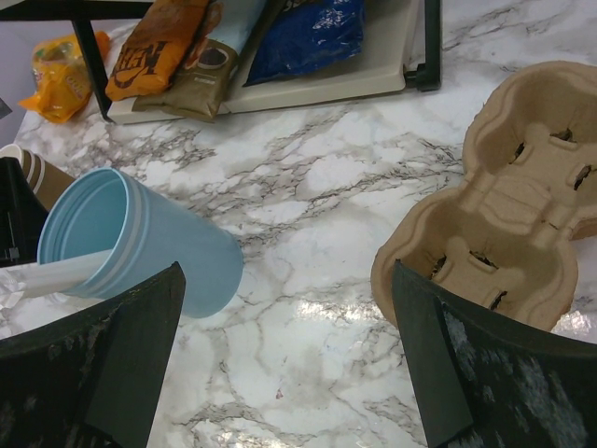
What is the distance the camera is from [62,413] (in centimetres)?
7.4

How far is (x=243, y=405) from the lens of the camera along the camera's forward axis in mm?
349

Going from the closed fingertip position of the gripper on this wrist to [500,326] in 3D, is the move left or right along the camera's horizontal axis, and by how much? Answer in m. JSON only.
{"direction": "right", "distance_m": 0.052}

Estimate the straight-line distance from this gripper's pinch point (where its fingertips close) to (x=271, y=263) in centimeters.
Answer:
24.2

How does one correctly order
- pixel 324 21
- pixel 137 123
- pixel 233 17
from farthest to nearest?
pixel 137 123 > pixel 233 17 > pixel 324 21

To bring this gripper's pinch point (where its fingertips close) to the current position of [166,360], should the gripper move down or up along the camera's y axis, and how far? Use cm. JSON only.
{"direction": "down", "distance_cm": 2.9}

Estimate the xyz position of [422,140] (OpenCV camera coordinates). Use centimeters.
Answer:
(12.0, -8.5, 36.3)

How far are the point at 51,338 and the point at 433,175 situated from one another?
33.0cm

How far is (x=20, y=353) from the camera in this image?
0.220ft

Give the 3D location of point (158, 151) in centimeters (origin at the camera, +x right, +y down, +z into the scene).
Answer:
(-21.0, -10.9, 53.5)

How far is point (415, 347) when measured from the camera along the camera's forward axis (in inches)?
4.67

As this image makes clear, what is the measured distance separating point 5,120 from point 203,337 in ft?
2.360

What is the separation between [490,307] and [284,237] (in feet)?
0.693

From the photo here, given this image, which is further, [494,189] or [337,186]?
[337,186]

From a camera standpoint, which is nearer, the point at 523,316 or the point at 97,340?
the point at 97,340

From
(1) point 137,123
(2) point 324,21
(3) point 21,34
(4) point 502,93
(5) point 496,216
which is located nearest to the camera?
(5) point 496,216

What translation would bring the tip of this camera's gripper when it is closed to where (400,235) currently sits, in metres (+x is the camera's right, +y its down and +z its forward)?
(0.074, -0.013, 0.102)

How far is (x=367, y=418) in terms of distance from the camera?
0.984ft

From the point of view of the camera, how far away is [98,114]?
644mm

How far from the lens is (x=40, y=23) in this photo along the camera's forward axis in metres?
0.762

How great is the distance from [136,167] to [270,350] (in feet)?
1.159

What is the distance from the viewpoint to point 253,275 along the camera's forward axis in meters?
0.394

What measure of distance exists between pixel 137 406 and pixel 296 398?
0.819 ft

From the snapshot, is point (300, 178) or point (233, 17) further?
point (233, 17)

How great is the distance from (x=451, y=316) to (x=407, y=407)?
239mm

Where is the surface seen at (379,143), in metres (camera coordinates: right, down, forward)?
(0.082, -0.087, 0.383)

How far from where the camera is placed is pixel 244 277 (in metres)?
0.397
